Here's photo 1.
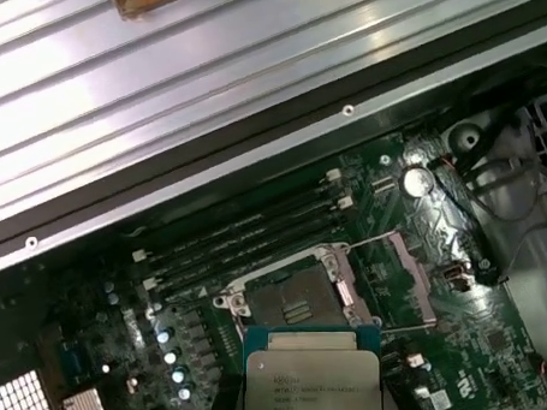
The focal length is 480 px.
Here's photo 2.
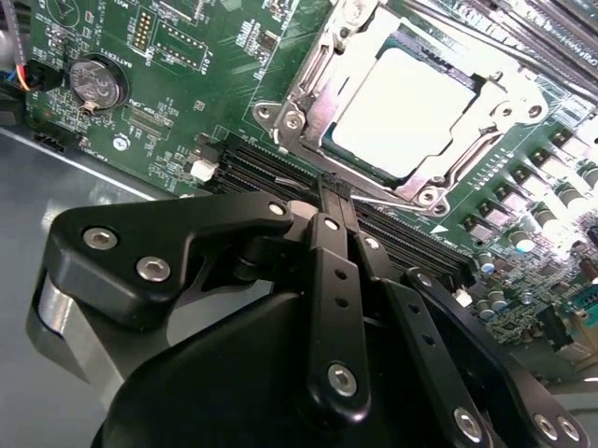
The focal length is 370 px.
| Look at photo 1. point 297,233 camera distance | 33 cm |
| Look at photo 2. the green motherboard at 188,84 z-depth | 15 cm |
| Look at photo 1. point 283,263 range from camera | 33 cm |
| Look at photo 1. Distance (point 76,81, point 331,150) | 21 cm |
